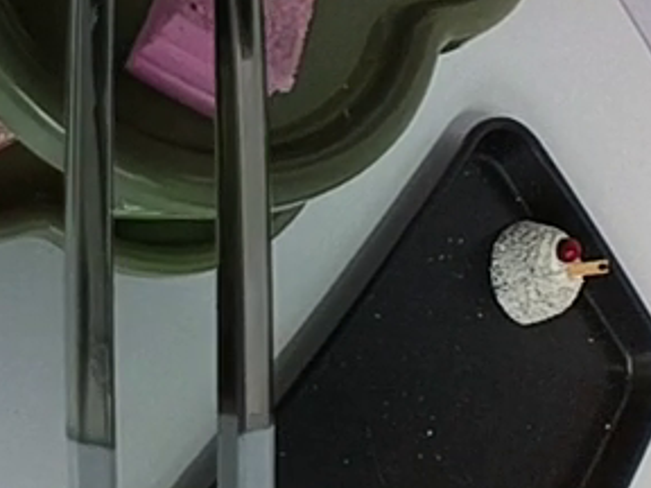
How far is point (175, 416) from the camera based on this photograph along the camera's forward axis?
31.5cm

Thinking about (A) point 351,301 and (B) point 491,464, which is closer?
(A) point 351,301

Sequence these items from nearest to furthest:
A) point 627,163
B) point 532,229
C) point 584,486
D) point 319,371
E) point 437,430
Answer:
1. point 319,371
2. point 437,430
3. point 532,229
4. point 584,486
5. point 627,163

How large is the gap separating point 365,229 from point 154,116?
223 mm

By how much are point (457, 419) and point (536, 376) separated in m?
0.067

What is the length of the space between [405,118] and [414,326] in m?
0.203

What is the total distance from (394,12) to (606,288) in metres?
0.311

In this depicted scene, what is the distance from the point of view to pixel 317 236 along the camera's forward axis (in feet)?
1.189

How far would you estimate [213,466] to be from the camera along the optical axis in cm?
32.4

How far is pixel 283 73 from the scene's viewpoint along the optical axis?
16.7 cm

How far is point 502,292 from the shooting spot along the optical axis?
0.420 m

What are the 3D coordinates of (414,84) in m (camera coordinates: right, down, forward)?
(0.025, -0.042, 0.206)

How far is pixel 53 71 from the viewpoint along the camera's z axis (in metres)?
0.151

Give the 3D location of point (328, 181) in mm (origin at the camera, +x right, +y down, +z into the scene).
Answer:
(1, -15, 187)

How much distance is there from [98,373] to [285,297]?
0.276 metres

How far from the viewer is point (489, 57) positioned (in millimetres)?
444

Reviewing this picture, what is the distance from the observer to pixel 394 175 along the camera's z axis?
392 millimetres

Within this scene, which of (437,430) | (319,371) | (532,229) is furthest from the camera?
(532,229)

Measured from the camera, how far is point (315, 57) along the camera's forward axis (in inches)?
7.75

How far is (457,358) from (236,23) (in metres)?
0.344

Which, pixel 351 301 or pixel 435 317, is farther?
pixel 435 317

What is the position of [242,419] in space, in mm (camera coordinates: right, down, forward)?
(-8, 18, 79)
